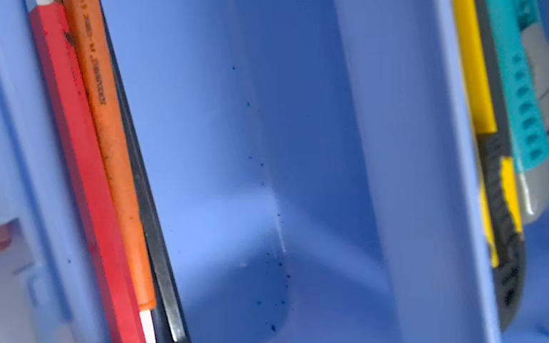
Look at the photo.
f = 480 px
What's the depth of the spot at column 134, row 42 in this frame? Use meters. Approximately 0.176 meters
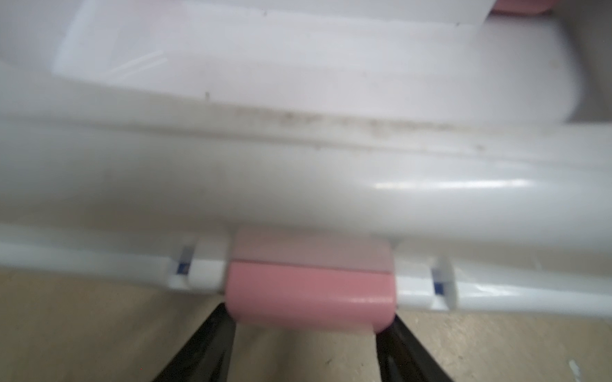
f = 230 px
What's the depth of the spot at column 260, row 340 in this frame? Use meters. Approximately 0.134 meters
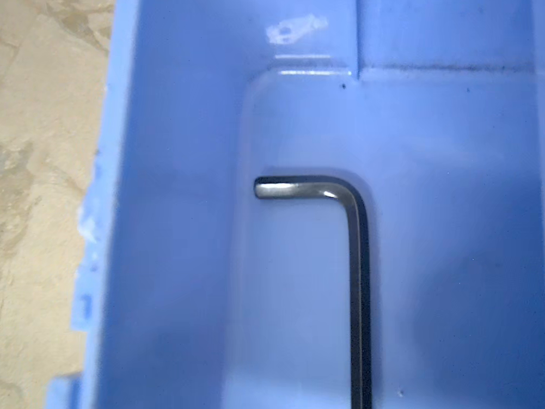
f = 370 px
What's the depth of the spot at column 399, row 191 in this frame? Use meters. Approximately 0.149 meters
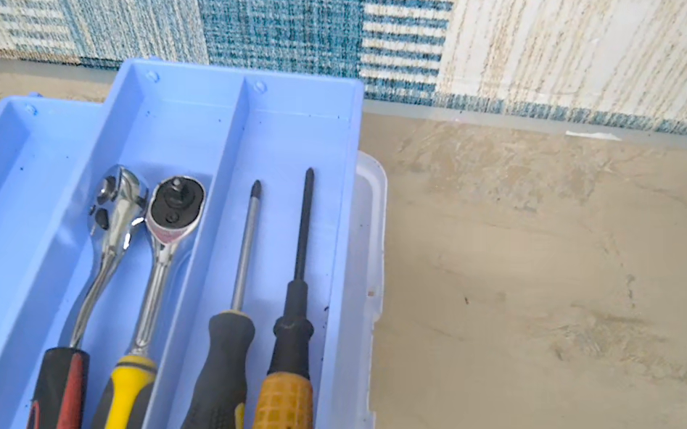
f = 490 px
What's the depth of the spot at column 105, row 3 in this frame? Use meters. Approximately 0.449 meters
